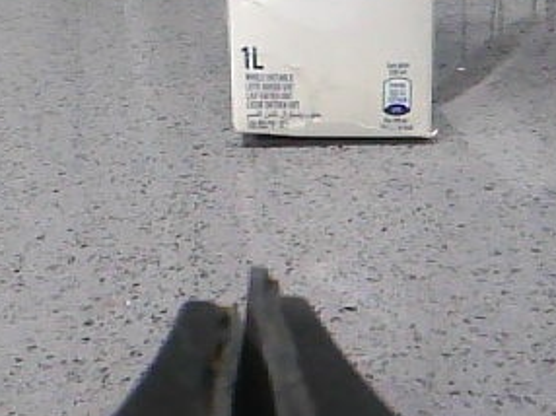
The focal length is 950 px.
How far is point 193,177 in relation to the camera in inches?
13.54

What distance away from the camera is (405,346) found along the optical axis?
0.822 feet

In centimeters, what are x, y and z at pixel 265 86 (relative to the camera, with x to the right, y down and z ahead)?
(-0.5, -4.5, 34.7)

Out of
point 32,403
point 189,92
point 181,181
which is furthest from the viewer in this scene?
point 189,92

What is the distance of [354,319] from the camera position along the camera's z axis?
262 mm

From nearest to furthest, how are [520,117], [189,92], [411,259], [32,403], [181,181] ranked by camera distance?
[32,403], [411,259], [181,181], [520,117], [189,92]

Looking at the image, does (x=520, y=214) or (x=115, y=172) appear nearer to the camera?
(x=520, y=214)

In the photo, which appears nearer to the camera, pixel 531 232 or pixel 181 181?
pixel 531 232

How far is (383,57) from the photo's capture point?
0.339 metres

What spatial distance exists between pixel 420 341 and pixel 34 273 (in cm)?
12.1

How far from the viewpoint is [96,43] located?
488 mm

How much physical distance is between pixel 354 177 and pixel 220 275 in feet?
0.239

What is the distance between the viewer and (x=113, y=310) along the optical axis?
0.897 feet

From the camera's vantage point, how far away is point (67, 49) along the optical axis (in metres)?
0.482

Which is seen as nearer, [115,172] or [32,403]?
[32,403]

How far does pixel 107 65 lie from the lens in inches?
18.01

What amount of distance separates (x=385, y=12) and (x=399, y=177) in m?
0.058

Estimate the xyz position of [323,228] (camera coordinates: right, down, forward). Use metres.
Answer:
(0.015, 0.006, 0.307)

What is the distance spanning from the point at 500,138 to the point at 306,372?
27.2 cm

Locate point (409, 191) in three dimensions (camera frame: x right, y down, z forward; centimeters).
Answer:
(4.4, -0.6, 32.5)

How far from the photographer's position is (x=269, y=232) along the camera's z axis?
306mm

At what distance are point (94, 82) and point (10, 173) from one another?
0.093 meters

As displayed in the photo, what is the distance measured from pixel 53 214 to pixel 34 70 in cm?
15.3
